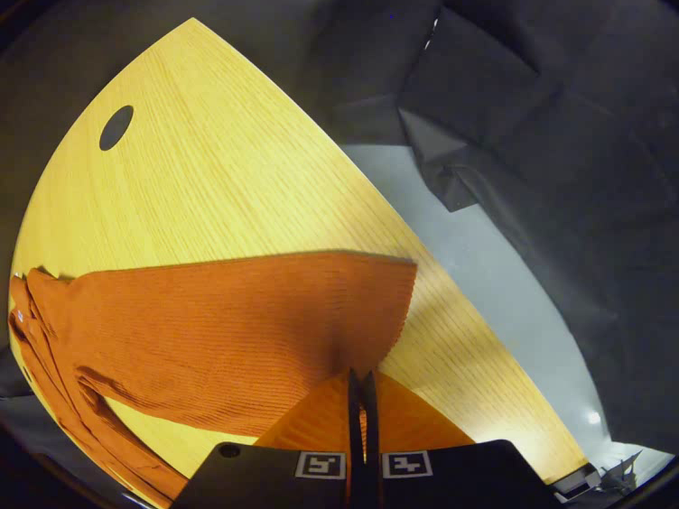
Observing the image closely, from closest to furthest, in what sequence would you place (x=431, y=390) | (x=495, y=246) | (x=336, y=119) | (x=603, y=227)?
(x=431, y=390)
(x=603, y=227)
(x=336, y=119)
(x=495, y=246)

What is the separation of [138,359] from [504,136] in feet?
2.490

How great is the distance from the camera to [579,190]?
43.7cm

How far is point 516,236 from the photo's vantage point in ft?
2.754

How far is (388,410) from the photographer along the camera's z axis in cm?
10.2

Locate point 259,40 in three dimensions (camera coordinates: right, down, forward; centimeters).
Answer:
(-12.2, -34.1, 29.1)

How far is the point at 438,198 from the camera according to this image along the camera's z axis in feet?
3.493

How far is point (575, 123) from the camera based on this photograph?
0.318m

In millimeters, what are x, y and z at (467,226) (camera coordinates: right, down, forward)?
(499, -122, 1052)

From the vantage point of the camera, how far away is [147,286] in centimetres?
18.3

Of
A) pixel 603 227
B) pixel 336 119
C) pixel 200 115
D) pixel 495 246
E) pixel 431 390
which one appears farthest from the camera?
pixel 495 246

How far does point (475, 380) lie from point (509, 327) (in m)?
1.097

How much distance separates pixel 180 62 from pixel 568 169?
0.668 meters

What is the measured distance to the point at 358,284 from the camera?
15.6cm

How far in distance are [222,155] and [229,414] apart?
7.97 inches

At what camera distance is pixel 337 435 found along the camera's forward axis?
0.084 m

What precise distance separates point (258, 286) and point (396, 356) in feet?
0.303

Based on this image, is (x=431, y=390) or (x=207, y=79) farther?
(x=207, y=79)

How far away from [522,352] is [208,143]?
4.319ft

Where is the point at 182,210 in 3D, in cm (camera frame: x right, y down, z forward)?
(-11.3, -3.5, 18.5)

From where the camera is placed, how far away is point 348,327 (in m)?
0.155

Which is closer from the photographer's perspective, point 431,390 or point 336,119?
point 431,390

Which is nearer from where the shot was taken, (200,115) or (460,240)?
(200,115)
